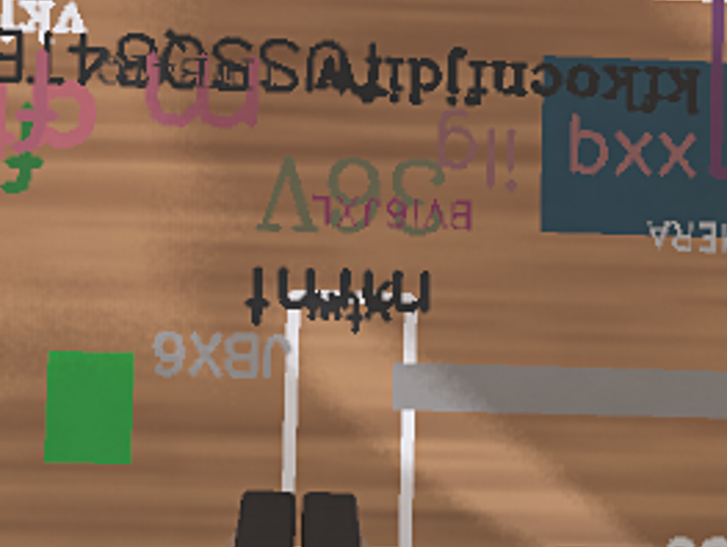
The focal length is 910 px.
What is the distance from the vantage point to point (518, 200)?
176 mm

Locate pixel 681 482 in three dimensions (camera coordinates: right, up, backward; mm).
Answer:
(60, -40, -175)

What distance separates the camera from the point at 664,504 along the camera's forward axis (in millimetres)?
174

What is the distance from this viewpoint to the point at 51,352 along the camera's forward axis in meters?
0.166

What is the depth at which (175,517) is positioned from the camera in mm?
166

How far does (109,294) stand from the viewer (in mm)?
168

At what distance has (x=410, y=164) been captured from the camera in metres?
0.175

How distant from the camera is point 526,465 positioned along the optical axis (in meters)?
0.172

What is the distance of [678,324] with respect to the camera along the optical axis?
17.7 cm

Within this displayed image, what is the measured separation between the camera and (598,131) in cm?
17.9
